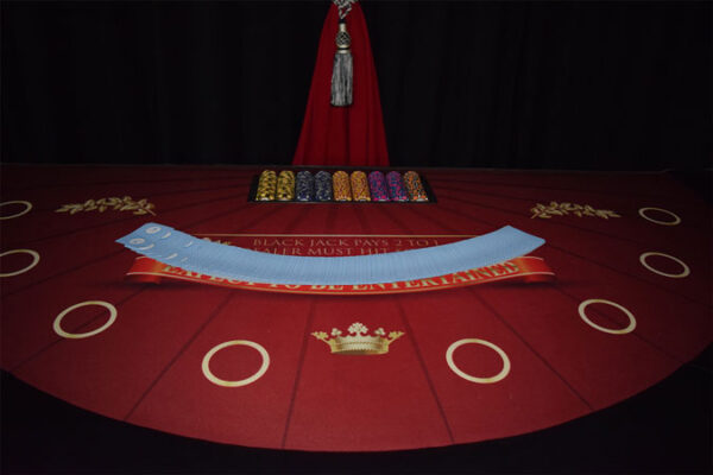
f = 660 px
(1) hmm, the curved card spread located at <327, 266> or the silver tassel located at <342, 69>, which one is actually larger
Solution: The curved card spread.
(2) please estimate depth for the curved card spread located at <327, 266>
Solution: 126 centimeters.
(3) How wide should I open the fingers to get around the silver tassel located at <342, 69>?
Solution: 5 centimeters.
